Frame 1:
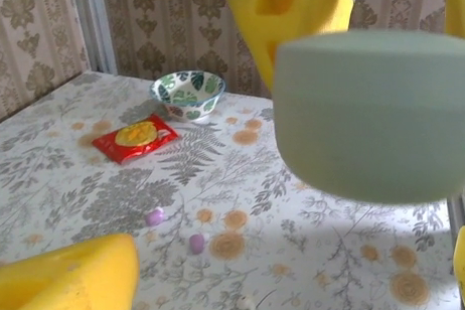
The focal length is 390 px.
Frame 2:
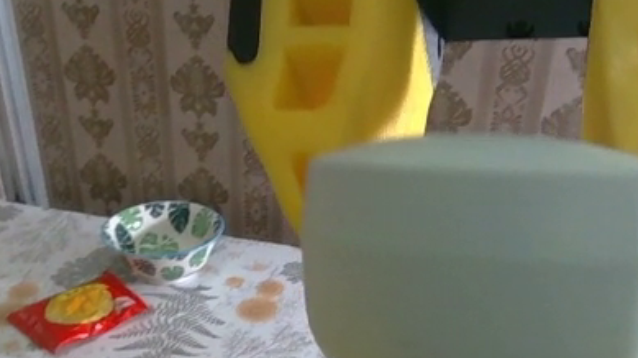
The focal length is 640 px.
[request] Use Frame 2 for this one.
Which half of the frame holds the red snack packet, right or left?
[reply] Left.
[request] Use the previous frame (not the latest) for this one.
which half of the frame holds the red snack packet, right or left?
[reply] Left.
